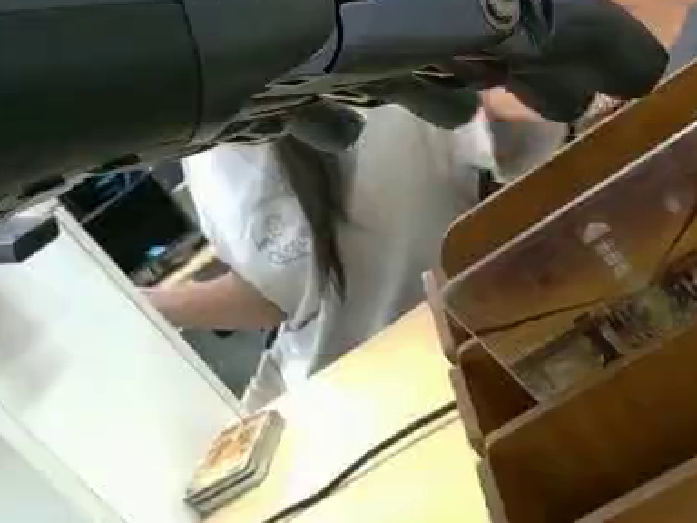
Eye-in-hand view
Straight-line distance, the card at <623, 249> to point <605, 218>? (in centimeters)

approximately 0.7 cm

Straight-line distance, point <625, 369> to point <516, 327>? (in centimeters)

approximately 2.3 cm

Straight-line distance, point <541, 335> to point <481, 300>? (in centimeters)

approximately 1.4 cm

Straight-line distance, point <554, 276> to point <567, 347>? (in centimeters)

approximately 1.8 cm

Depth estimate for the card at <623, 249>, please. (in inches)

approximately 4.9 in

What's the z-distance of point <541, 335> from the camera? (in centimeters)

approximately 13.6 cm

